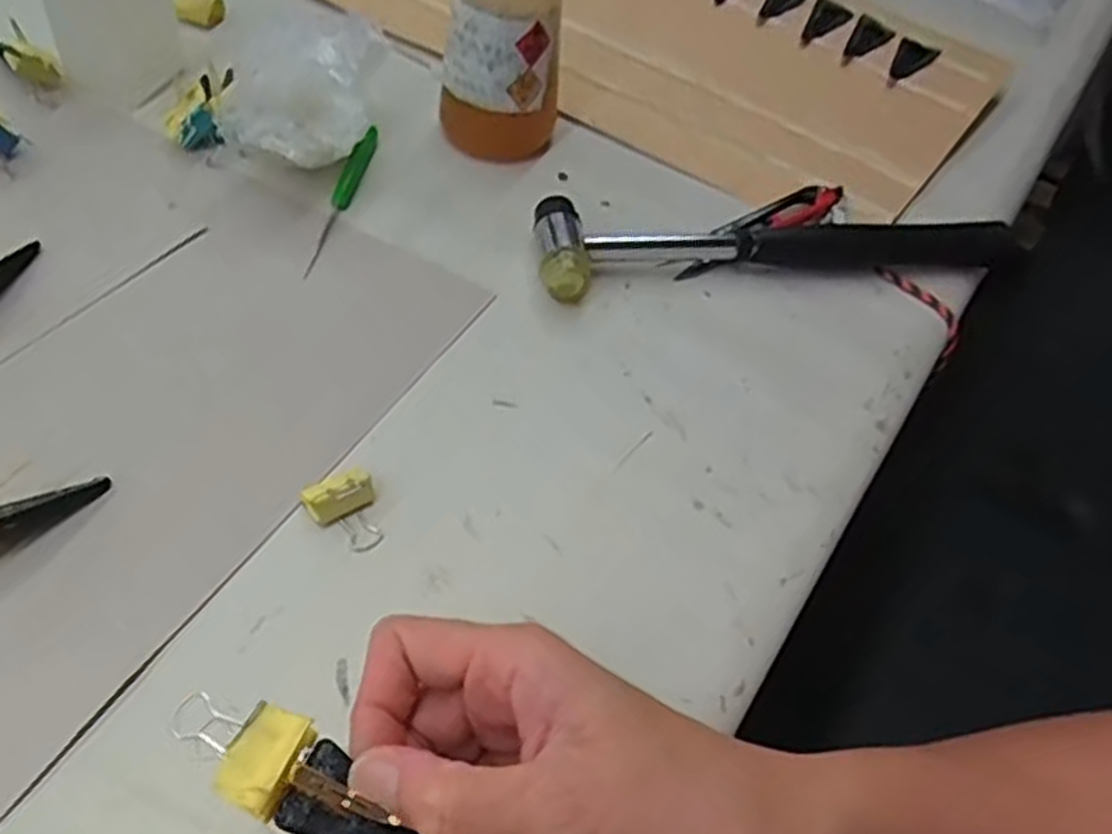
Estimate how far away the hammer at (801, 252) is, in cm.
44.5
